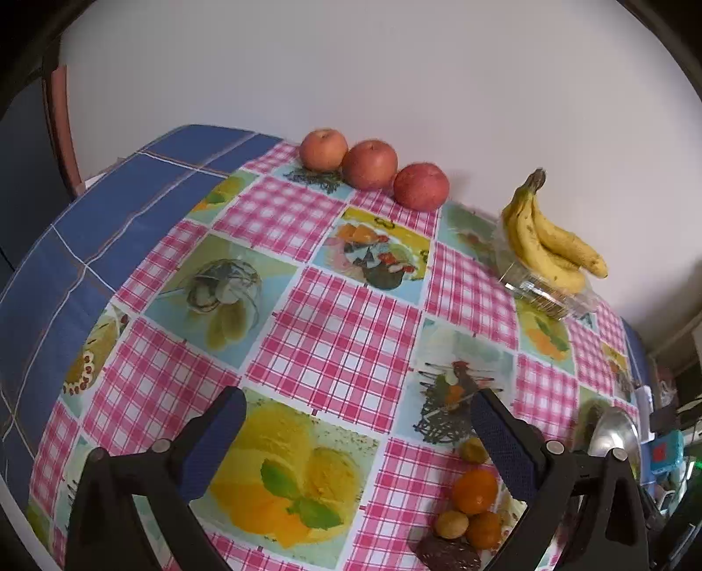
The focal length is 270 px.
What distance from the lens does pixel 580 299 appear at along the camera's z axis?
0.276 m

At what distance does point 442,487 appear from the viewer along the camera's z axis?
0.180 meters

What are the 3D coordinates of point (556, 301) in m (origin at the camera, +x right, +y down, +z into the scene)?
(0.264, -0.009, 0.281)

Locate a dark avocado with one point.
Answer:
[448, 554]

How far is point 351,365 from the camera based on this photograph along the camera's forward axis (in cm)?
22.2

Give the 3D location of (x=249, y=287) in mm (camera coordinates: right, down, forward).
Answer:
(-99, -19, 237)

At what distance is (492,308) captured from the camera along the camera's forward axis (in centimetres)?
28.9

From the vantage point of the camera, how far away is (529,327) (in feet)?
0.950

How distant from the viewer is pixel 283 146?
39.6 cm

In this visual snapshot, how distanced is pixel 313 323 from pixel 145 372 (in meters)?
0.158

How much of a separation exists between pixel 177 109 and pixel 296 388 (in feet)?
2.170

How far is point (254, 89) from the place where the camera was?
0.346 m

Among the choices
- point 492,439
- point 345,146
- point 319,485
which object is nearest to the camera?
point 492,439

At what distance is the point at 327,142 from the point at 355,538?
444mm

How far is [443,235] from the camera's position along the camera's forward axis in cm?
35.3

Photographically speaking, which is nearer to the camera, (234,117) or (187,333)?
(187,333)

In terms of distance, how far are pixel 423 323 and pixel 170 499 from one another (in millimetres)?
245

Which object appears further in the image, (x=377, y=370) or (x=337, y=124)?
(x=337, y=124)
